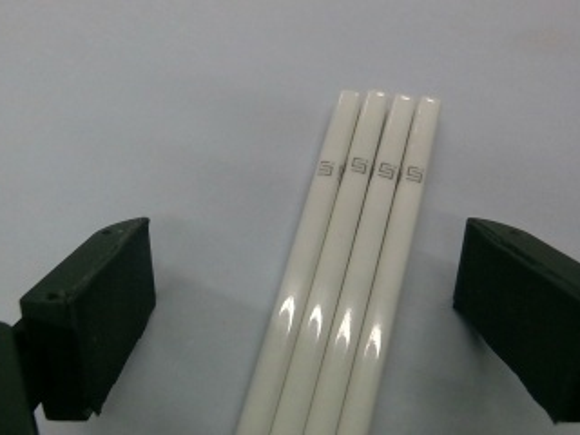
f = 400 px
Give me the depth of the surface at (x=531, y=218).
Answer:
around 116mm
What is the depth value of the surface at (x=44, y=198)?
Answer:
around 113mm
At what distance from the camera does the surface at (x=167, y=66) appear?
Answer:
around 139mm
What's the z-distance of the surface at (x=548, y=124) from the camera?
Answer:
around 133mm
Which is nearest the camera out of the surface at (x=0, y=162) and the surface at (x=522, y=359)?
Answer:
the surface at (x=522, y=359)
